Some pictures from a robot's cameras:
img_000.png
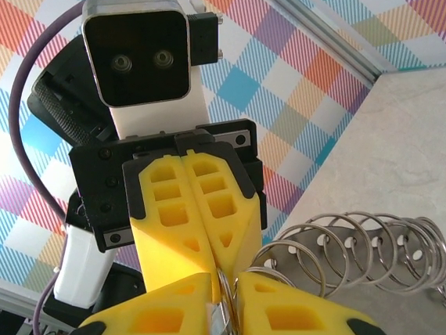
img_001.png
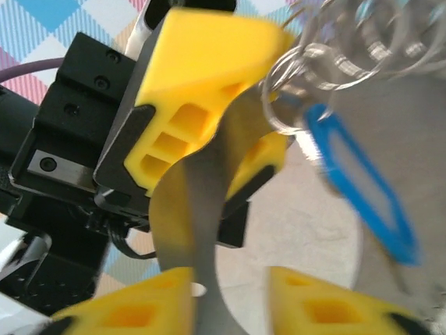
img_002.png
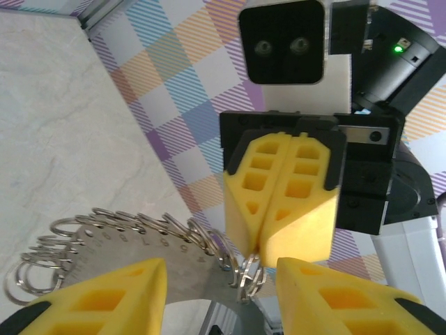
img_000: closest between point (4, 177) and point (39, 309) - Point (39, 309).
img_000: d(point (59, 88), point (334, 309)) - 21 centimeters.
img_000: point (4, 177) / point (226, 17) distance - 67 centimeters.
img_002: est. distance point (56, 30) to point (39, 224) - 39 centimeters.
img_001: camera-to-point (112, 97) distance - 13 centimeters.
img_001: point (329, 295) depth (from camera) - 7 centimeters.
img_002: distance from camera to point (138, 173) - 60 centimeters.
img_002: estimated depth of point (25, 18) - 48 centimeters.
